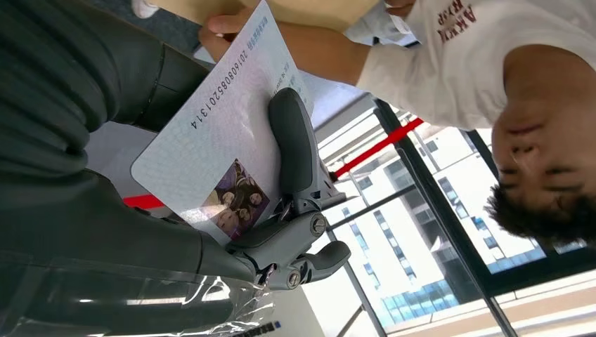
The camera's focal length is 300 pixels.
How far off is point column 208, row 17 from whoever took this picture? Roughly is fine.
43 cm, roughly.
